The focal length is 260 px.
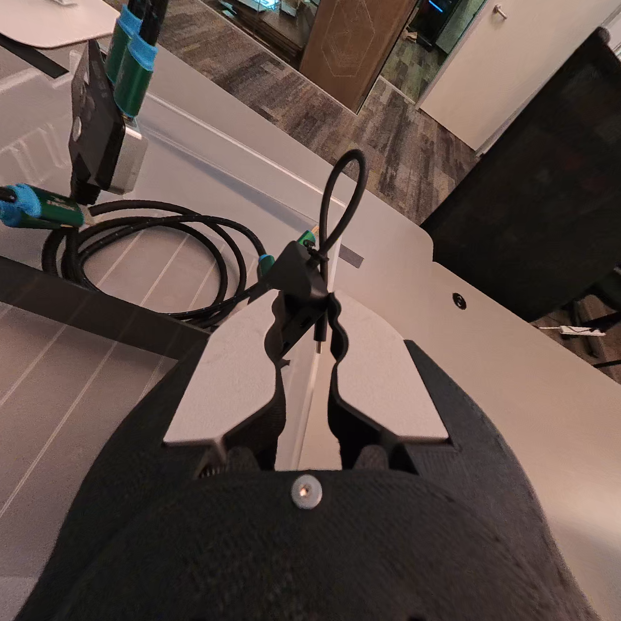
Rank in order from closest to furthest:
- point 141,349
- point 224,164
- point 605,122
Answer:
point 141,349 → point 224,164 → point 605,122

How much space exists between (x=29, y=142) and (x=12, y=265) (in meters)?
0.078

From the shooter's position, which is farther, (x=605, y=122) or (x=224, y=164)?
(x=605, y=122)

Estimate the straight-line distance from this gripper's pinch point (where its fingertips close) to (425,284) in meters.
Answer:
0.315

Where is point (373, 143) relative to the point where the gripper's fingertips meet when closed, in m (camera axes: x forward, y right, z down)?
(2.030, 0.526, -1.384)

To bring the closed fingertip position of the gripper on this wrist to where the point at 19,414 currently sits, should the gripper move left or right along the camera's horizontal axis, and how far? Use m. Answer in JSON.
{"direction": "left", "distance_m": 0.179}

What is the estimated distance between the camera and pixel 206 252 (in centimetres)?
26.5

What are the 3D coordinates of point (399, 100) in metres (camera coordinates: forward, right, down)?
(2.933, 1.003, -2.365)

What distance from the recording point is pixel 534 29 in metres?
2.413

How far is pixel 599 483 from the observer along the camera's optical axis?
0.422 meters

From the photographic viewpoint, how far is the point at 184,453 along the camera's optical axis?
0.198ft

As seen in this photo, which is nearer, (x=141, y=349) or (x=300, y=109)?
(x=141, y=349)

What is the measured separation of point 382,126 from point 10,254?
2897 millimetres

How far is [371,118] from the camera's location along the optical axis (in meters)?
2.396

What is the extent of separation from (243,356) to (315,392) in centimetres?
17.7

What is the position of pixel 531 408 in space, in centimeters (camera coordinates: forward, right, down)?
(42.9, 36.4, 16.2)

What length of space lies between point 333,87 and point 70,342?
2737 millimetres

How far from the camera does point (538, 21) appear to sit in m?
2.375

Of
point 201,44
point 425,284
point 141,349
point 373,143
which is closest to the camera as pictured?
point 141,349

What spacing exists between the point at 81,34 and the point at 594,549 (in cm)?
94.3

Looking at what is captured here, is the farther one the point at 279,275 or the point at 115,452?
the point at 279,275

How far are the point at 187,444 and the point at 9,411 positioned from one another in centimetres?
18.6

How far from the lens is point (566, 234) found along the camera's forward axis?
56.1 centimetres

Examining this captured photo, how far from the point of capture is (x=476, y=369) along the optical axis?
41.1 centimetres

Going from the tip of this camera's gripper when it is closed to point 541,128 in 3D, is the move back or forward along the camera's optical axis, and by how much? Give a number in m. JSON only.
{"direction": "forward", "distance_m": 0.307}

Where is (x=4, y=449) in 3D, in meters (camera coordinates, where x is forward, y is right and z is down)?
(0.153, -0.180, 0.082)

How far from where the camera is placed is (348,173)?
1.781 metres
